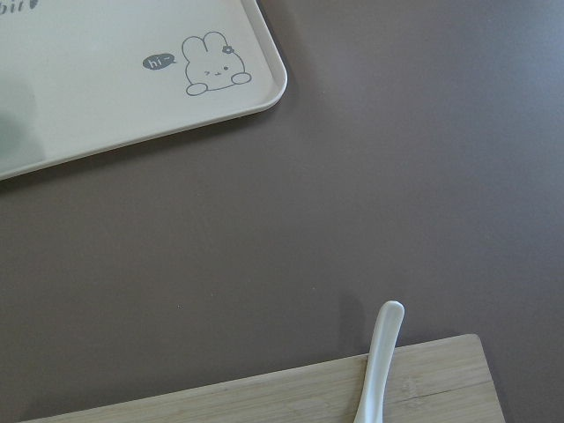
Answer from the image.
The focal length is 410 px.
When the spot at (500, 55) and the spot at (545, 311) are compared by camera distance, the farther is the spot at (500, 55).
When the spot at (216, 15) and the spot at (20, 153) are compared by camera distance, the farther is the spot at (216, 15).
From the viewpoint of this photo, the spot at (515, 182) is 35.8 cm away.
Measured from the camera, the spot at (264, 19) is 38.8 cm away.
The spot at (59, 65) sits 34.8 cm from the camera.
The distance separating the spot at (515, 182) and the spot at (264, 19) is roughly 27.3 cm.
